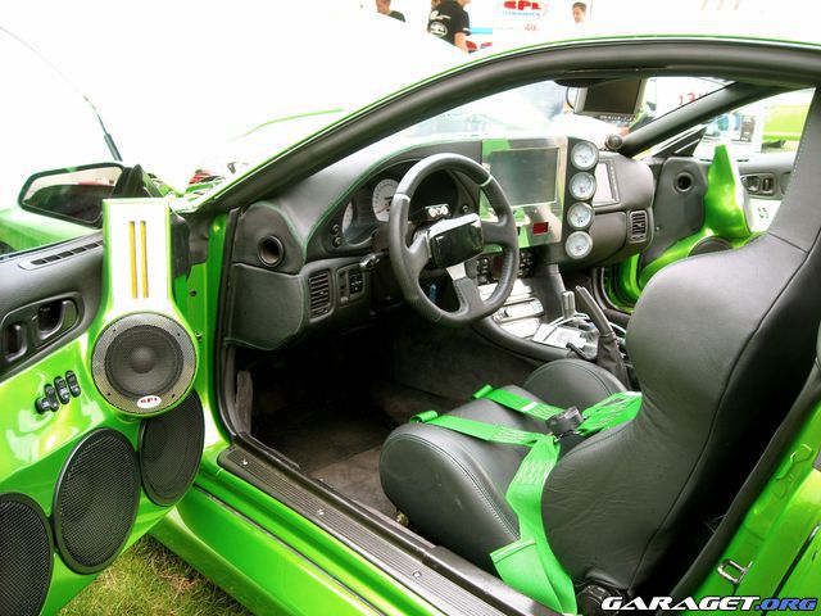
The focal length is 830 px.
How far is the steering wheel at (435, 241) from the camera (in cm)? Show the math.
Edges: (452, 153), (453, 326)
True size ≈ 35.1 cm
Apparent size = sqrt((453 - 452)^2 + (326 - 153)^2) = 173 px
Depth = focal length * true size / apparent size = 830 * 35.1 / 173 = 168.4 cm
